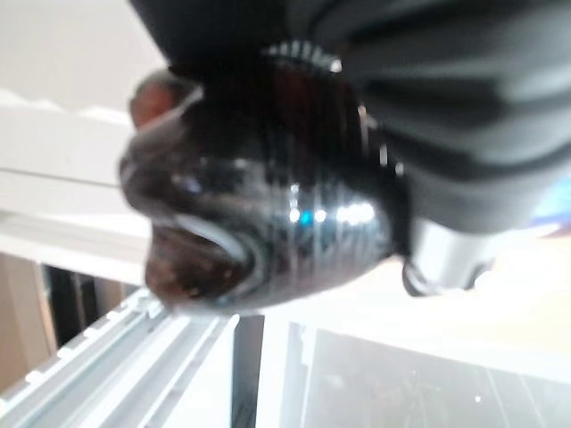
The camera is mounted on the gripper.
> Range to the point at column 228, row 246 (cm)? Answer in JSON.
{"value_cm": 6.8}
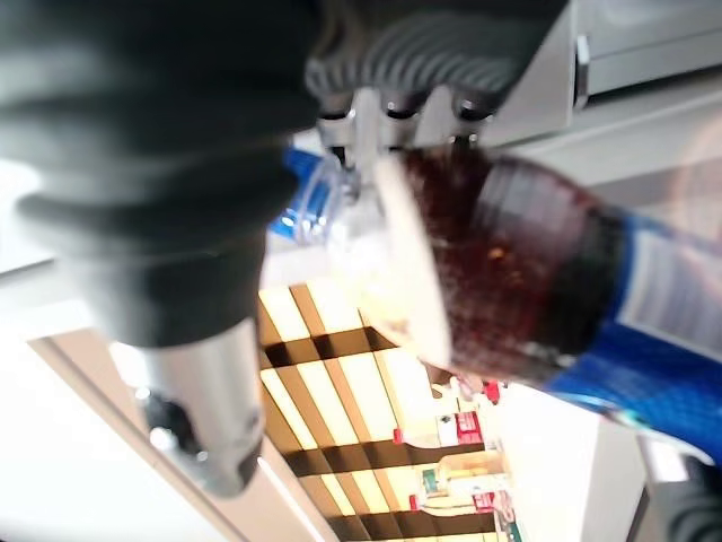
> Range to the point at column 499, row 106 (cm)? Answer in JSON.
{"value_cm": 12.0}
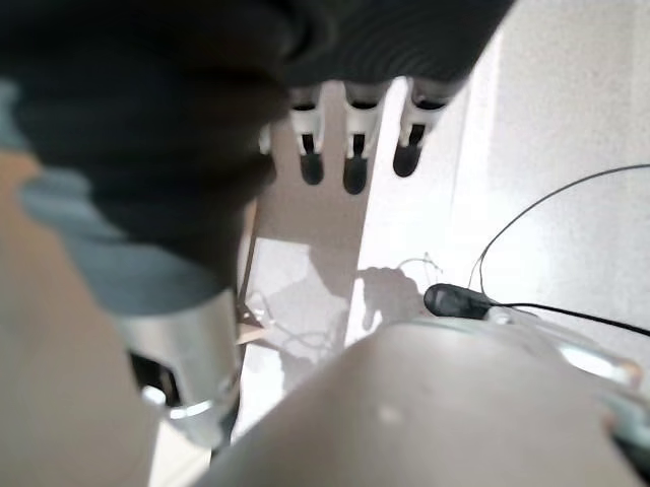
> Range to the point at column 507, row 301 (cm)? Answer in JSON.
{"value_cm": 54.7}
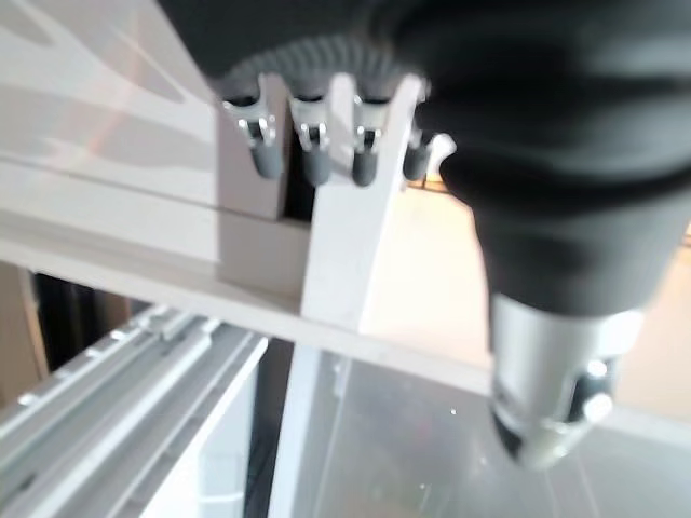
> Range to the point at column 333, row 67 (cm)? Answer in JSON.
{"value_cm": 7.1}
